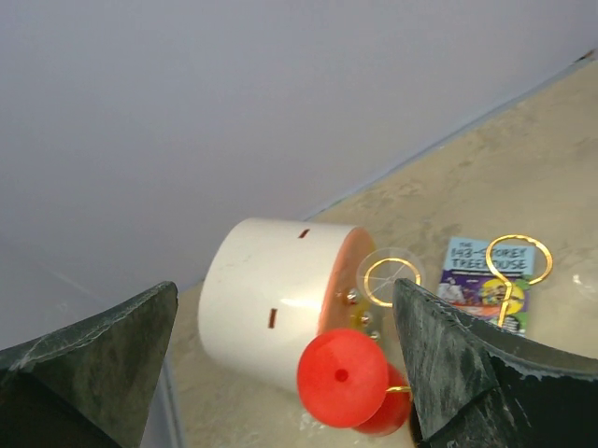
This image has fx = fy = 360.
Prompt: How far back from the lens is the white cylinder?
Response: Around 42.0 cm.

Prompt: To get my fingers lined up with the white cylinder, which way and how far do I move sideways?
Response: Estimate: 1.9 cm to the left.

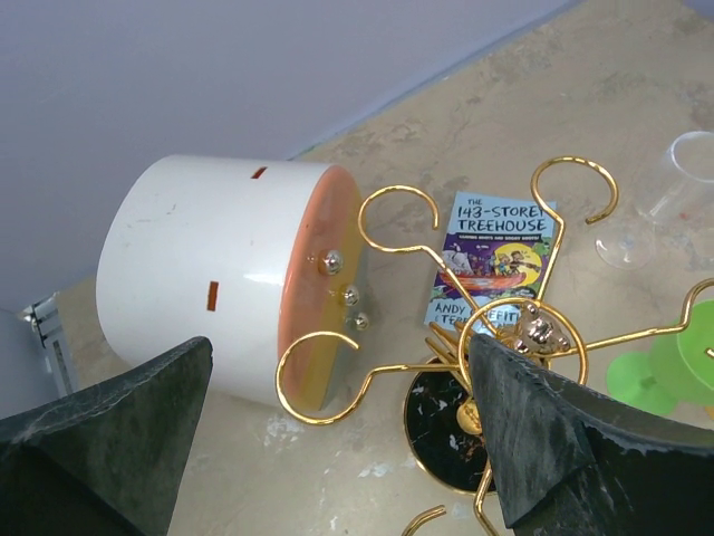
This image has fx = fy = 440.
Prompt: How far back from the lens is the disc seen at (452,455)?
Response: Around 46.2 cm.

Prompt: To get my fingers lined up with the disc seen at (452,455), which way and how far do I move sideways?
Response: Estimate: 10.5 cm to the right.

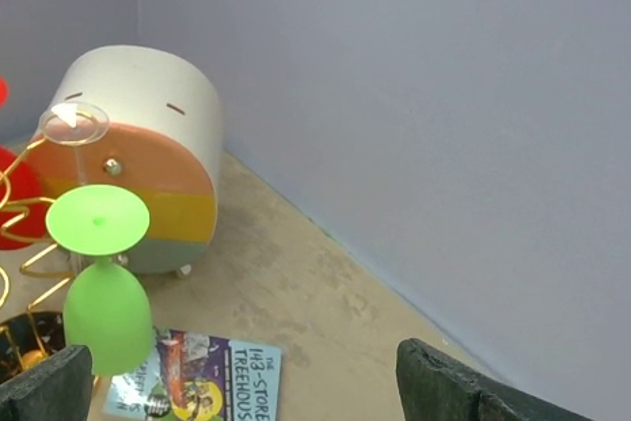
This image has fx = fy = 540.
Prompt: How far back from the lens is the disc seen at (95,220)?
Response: Around 40.1 cm.

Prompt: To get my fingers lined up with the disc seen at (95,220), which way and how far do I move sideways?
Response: Estimate: 11.1 cm to the left.

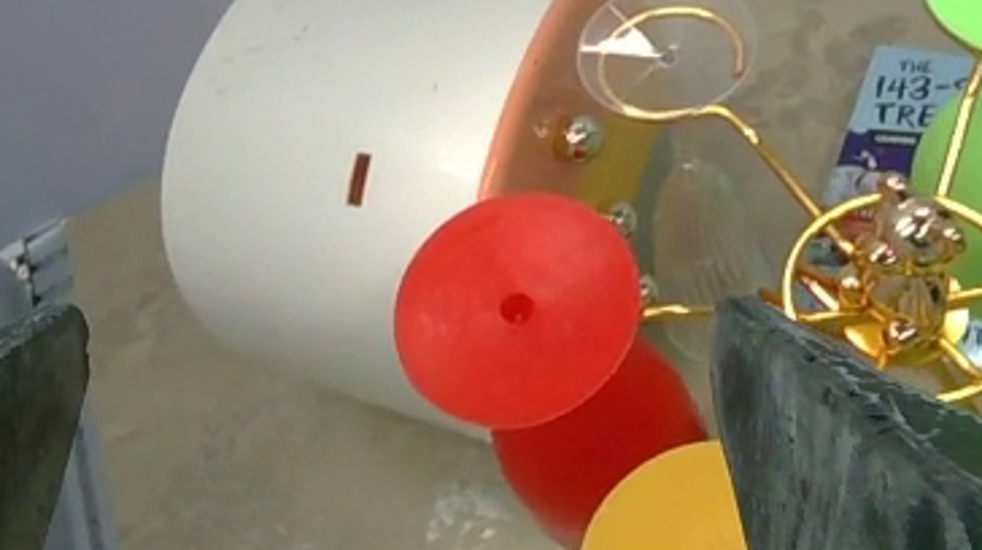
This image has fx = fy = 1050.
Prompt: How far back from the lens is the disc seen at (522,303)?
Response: Around 31.6 cm.

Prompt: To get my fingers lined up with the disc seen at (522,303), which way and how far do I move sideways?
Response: Estimate: 2.9 cm to the right.

